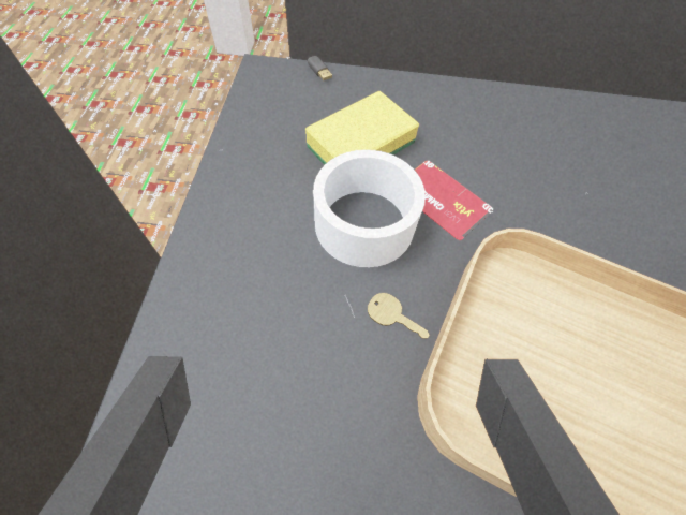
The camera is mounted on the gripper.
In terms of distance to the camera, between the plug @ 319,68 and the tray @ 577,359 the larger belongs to the plug.
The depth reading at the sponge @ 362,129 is 39.7 centimetres.
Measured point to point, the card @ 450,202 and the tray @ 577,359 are 17.3 centimetres apart.
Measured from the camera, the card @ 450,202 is 38.8 centimetres away.
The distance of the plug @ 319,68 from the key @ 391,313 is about 31.3 centimetres.
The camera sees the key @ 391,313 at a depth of 32.5 centimetres.
